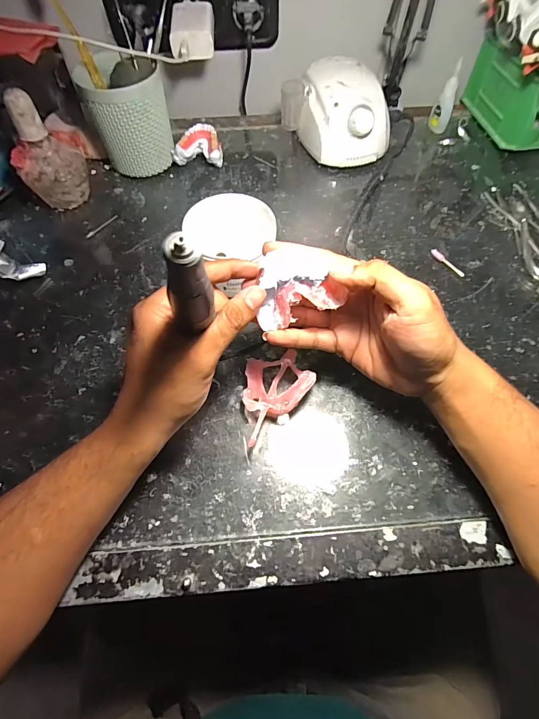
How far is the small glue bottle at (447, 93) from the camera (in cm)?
51.0
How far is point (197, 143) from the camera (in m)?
0.477
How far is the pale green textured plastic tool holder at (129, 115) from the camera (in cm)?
45.7
